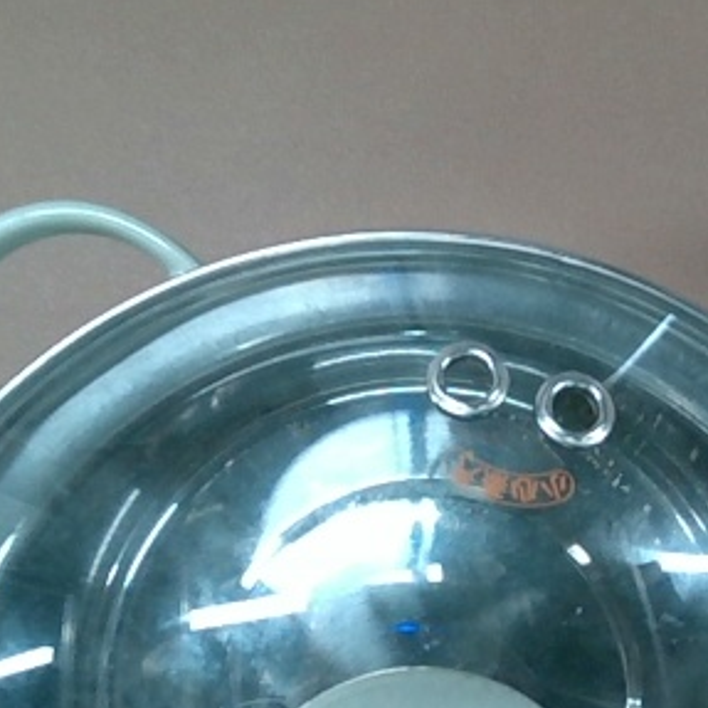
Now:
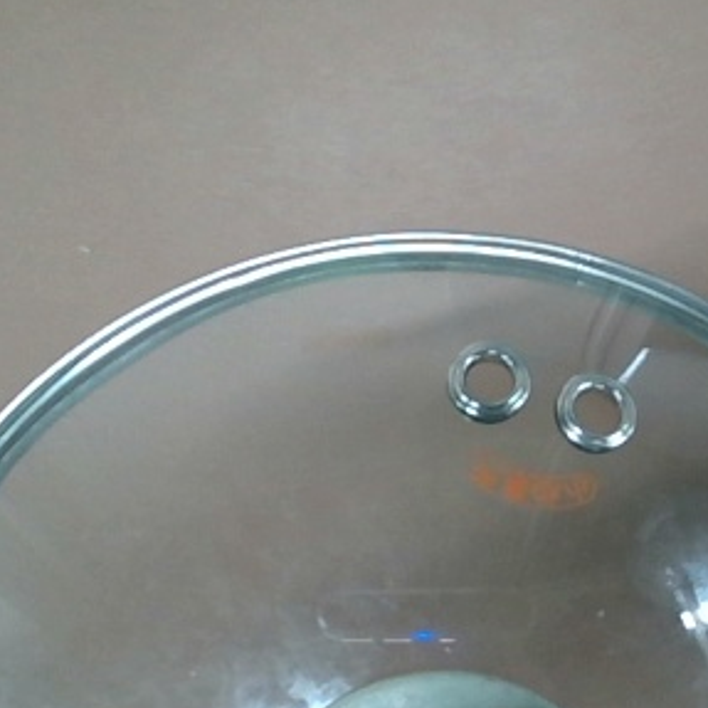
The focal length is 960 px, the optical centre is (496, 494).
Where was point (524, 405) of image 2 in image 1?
moved
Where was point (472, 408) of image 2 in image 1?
moved
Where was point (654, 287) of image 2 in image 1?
moved
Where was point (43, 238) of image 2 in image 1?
out of view
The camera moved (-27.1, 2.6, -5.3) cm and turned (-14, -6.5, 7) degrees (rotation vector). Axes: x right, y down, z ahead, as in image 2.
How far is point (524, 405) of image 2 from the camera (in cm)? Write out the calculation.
Same point in image 1: it moved, so can't triangulate
Depth by eye ≈ 19.1 cm
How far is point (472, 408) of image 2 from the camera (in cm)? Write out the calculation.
Same point in image 1: it moved, so can't triangulate
Depth by eye ≈ 19.1 cm
